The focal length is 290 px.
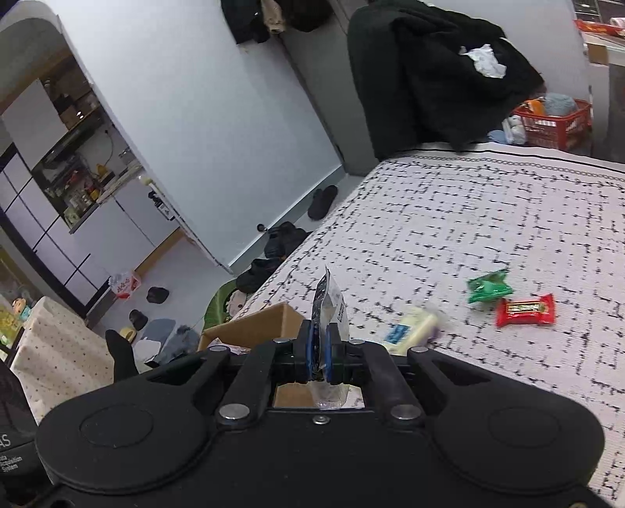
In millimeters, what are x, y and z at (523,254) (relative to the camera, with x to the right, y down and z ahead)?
(263, -4, 313)

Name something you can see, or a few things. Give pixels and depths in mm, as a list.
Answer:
- red basket (555, 125): 370 mm

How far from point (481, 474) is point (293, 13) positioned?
53.90 inches

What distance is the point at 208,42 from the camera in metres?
1.033

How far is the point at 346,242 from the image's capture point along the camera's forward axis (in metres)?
0.516

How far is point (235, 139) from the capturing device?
4.236 feet

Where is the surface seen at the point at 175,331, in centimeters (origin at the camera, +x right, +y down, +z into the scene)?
(-76.2, 38.5, 136.3)

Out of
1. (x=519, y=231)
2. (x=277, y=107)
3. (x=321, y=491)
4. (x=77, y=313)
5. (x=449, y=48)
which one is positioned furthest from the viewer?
(x=77, y=313)

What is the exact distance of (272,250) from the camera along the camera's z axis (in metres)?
1.371

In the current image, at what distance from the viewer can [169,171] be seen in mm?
1150

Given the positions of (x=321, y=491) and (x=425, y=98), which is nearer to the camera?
(x=321, y=491)

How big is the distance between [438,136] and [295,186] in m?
1.097

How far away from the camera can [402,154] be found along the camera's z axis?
621mm

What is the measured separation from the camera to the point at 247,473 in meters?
0.039

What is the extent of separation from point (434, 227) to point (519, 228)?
0.136 meters

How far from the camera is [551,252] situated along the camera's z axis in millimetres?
288

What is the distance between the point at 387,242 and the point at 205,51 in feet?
4.234

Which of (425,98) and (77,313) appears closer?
(425,98)
